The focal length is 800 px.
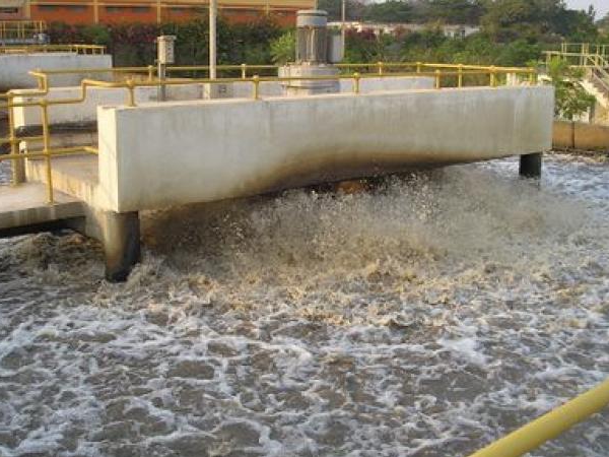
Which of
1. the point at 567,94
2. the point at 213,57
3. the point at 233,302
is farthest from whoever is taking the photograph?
the point at 567,94

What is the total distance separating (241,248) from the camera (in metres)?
10.7

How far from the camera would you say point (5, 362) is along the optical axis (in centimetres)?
756

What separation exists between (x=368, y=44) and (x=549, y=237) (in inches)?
1272

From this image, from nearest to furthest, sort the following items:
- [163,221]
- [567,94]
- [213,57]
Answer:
[163,221]
[213,57]
[567,94]

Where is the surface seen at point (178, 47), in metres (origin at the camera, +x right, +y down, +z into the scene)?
(-5.95, -8.54, 37.69)

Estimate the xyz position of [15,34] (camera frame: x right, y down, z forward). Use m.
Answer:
(-12.53, -8.44, 34.77)

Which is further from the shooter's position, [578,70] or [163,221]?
[578,70]

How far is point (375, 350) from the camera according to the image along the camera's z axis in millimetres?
7797

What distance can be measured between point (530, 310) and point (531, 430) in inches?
276

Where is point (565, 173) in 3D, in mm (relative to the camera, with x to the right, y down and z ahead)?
(5509, -1166, 16809)

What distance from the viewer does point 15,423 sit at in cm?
643

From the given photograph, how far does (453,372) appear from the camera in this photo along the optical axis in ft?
24.1

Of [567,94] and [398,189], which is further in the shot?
[567,94]

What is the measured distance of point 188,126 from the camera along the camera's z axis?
9587 mm

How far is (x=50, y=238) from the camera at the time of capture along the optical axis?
11.5 meters

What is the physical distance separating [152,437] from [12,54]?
2259 cm

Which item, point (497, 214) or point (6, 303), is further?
point (497, 214)

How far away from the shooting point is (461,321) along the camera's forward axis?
8.54 m

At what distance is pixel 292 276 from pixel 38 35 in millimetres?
26359

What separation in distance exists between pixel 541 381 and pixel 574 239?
490 centimetres

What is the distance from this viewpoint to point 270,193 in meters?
11.0

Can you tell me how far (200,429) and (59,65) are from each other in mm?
21541
